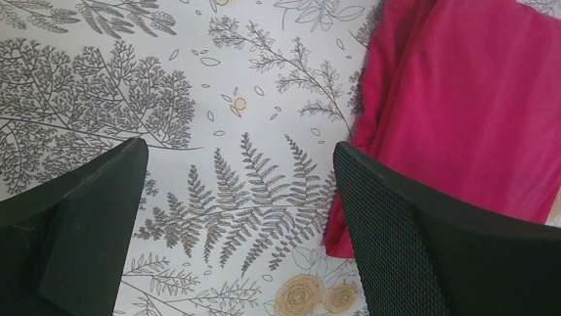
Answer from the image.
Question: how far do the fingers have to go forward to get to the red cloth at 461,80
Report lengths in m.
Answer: About 0.094 metres

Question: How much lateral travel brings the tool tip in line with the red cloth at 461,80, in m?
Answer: Right: 0.149 metres

